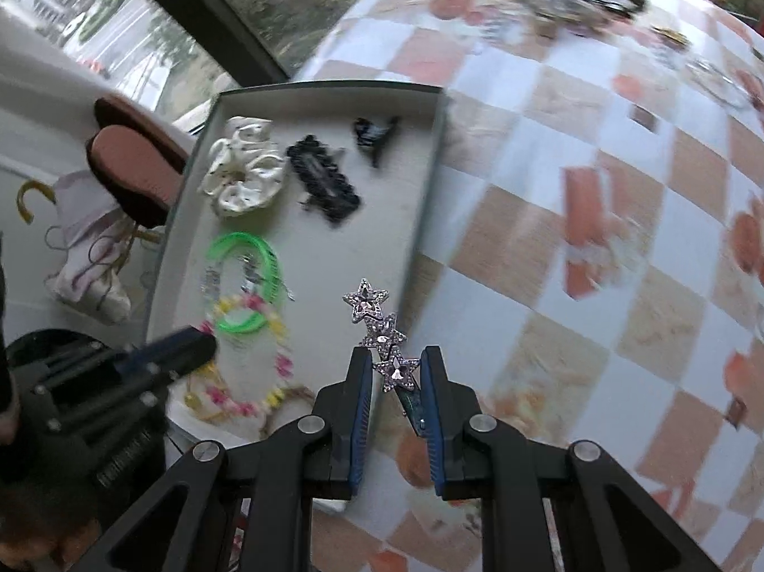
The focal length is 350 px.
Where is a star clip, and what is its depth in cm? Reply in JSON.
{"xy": [367, 300], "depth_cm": 13.4}
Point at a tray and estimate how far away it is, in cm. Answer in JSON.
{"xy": [326, 259], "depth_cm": 24.5}
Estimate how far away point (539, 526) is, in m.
0.043
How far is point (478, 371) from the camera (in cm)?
21.2
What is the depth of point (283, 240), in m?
0.255
